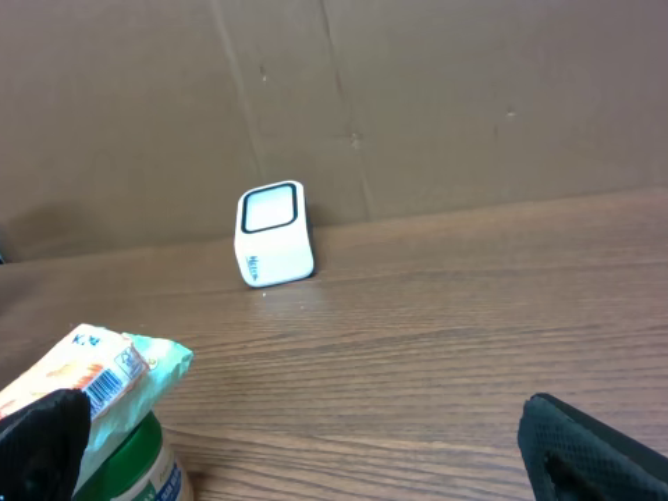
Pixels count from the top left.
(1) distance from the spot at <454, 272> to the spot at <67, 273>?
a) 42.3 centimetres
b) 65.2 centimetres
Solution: b
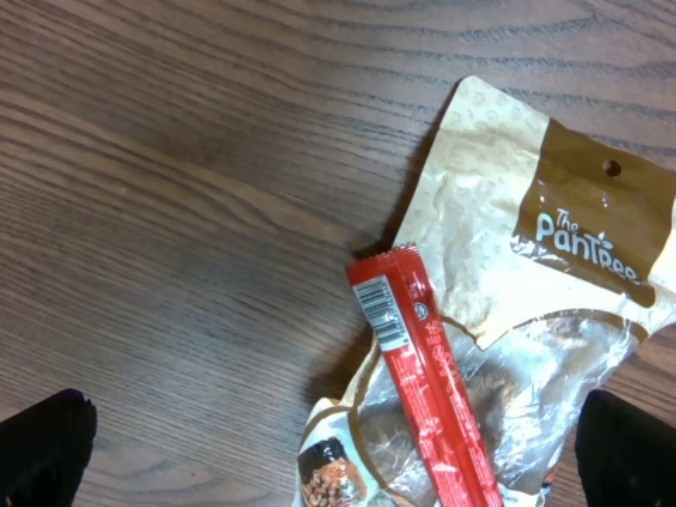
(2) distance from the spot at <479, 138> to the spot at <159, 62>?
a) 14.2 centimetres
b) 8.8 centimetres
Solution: a
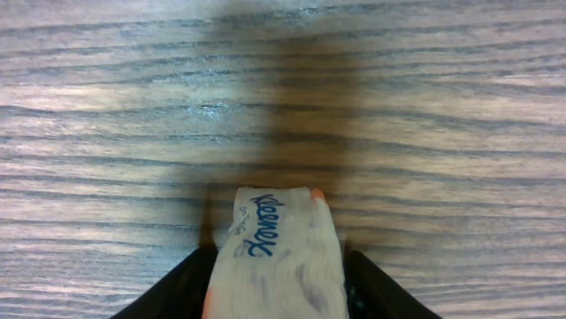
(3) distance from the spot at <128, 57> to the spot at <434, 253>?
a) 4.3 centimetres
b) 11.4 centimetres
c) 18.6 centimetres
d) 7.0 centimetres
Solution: b
